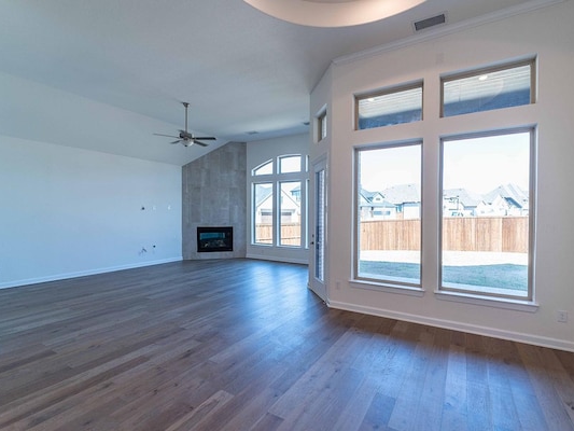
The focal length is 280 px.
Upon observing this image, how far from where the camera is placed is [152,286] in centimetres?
552

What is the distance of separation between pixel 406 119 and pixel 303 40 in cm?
165

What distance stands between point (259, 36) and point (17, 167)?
5367 millimetres

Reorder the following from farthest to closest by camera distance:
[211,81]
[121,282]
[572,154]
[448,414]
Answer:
1. [121,282]
2. [211,81]
3. [572,154]
4. [448,414]

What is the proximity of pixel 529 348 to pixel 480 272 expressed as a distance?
85 centimetres

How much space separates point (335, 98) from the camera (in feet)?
13.2

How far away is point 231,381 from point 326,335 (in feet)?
4.01

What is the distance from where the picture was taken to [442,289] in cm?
330

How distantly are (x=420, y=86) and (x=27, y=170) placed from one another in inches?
281

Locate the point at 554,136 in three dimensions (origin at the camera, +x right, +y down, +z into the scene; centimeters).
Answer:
(269, -80, 267)

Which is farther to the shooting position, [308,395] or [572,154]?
[572,154]

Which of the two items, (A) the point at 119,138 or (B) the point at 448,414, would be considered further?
(A) the point at 119,138

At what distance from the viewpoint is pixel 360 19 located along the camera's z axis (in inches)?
126

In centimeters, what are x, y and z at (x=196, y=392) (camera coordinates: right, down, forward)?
(-68, 134, 218)

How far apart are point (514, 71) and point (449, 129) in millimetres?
851

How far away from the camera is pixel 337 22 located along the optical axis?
10.8 ft

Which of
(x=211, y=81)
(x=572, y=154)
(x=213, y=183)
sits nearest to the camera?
(x=572, y=154)

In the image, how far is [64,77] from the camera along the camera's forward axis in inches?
181

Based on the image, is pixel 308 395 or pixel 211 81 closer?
pixel 308 395

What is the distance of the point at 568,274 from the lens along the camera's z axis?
8.61 feet

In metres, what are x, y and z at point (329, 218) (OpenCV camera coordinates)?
(0.63, 0.04, 4.13)

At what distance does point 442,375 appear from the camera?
2.30 metres

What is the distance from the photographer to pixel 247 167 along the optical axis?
917 centimetres
